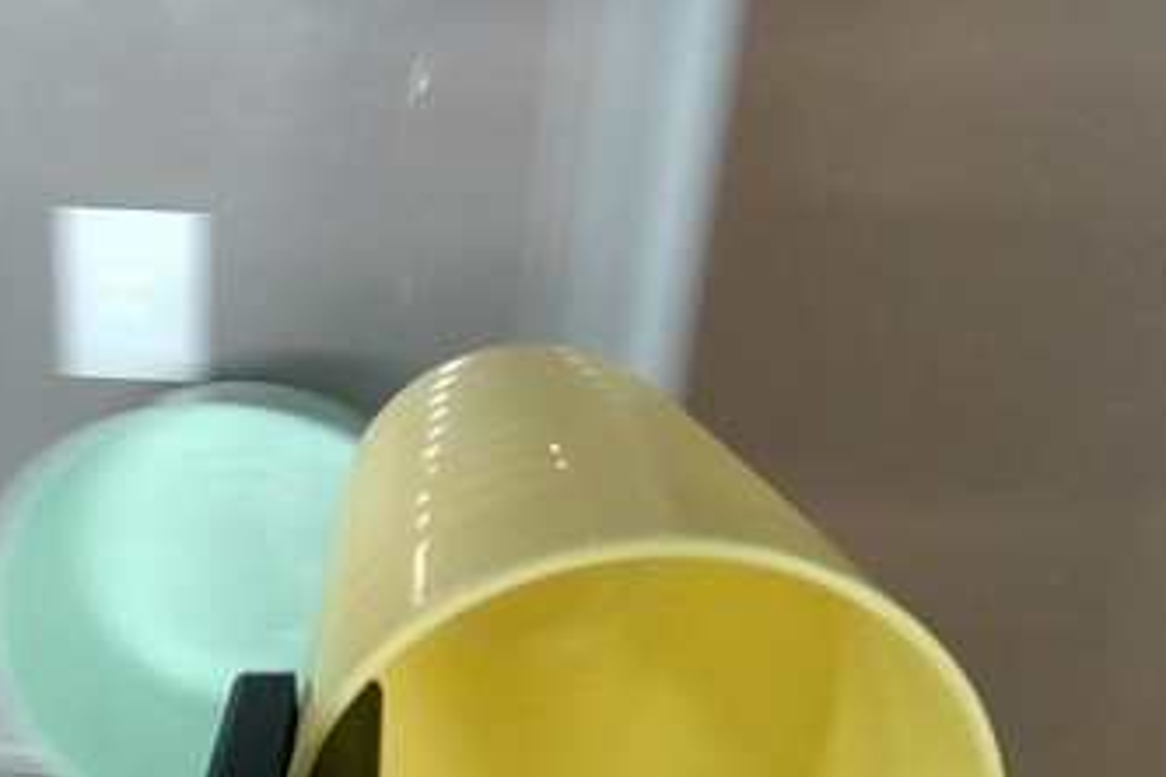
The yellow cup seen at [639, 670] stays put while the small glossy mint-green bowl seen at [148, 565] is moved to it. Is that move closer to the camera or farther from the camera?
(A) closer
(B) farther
A
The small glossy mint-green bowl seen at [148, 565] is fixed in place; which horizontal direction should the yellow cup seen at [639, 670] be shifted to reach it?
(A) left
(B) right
A
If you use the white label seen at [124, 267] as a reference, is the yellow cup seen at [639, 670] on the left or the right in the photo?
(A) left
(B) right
B
